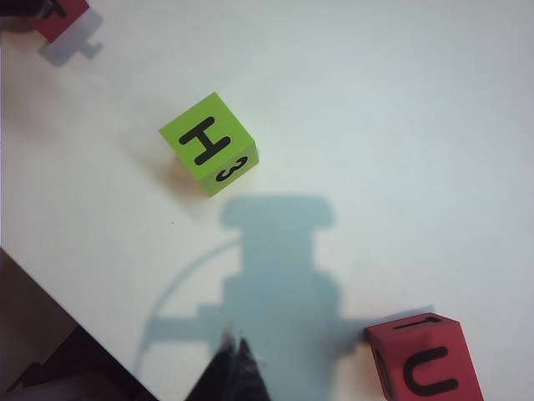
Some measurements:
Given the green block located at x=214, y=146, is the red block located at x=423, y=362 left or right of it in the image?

right

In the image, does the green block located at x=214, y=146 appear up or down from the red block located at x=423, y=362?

up

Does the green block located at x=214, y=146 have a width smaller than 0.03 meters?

no

